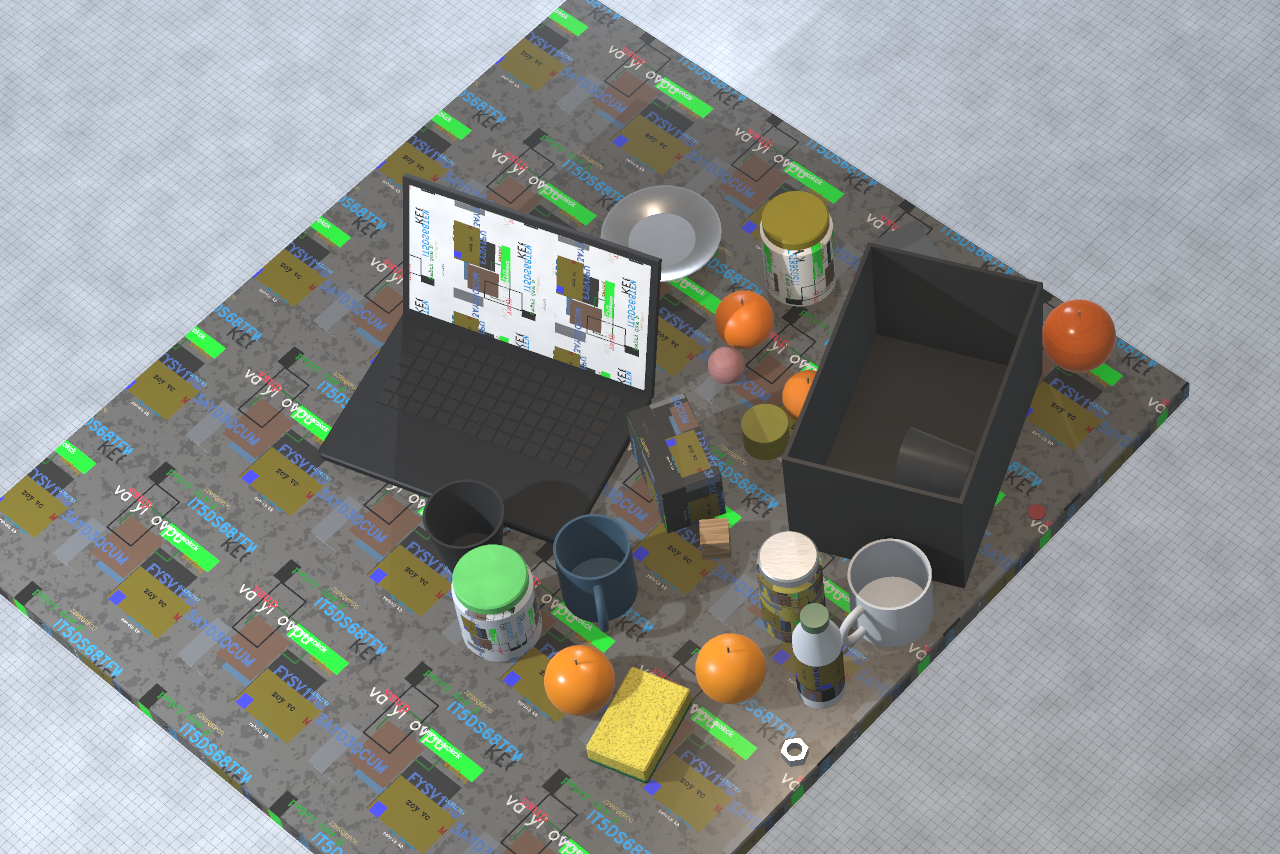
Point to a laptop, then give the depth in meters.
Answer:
(505,360), 4.097 meters

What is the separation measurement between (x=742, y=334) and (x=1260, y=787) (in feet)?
3.024

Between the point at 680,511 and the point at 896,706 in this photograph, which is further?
the point at 896,706

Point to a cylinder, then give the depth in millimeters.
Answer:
(765, 431), 3981 millimeters

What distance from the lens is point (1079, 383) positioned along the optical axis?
4.022 metres

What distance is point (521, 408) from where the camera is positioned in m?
4.057

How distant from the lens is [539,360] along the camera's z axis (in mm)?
4093

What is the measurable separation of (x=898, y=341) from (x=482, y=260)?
483 mm

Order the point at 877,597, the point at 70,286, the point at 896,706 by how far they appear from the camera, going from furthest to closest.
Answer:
the point at 70,286 > the point at 896,706 > the point at 877,597

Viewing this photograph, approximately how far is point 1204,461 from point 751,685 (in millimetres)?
1108

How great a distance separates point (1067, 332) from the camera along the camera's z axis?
156.54 inches

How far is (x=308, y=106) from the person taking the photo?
202.94 inches

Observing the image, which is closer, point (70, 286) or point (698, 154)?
point (698, 154)

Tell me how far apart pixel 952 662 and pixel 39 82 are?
165.7 cm

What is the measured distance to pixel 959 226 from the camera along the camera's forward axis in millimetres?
4928

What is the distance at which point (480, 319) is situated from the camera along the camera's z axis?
4098 mm

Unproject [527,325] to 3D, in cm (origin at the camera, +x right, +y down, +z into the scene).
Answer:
(-12.8, -11.6, 406.9)

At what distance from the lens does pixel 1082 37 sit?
5096 mm

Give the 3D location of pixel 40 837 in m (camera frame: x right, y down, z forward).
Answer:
(-0.759, 0.519, 4.518)
